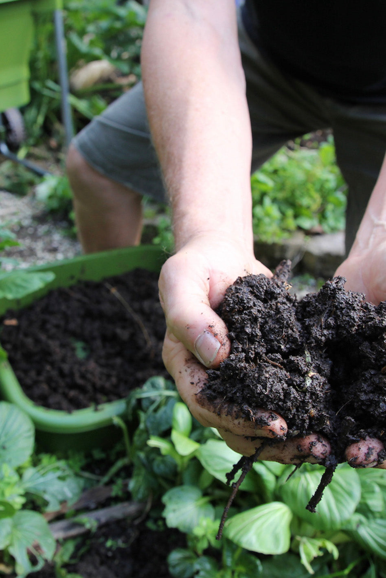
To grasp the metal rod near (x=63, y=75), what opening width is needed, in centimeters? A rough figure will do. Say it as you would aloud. two centimetres
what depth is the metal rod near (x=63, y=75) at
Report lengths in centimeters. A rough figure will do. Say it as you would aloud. two hundred eleven centimetres
